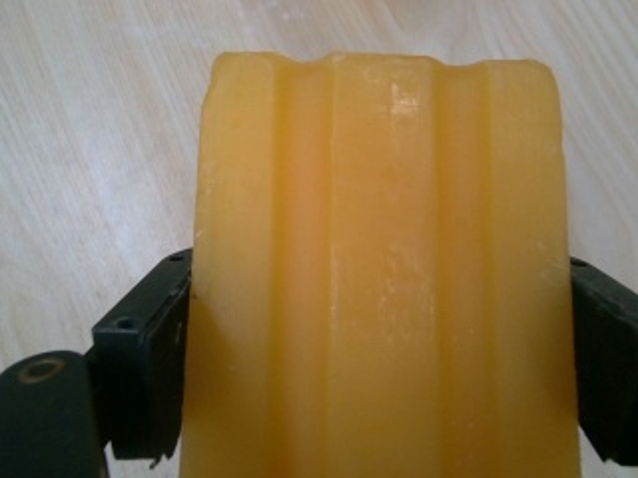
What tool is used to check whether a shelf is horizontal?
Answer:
A spirit level
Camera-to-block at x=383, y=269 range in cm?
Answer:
about 7.4 centimeters
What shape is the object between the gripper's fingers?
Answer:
Roughly rectangular, with lengthwise grooves
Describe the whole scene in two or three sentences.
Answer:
A large yellow-orange object with a waxy look fills the middle of the view and runs off the bottom edge. Black gripper fingers are on its left and right sides. Behind it is a light surface with a wood-grain pattern.
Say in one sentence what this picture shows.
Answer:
A yellow-orange block with grooves running along it sits between two black gripper fingers above a pale wood-grain surface.
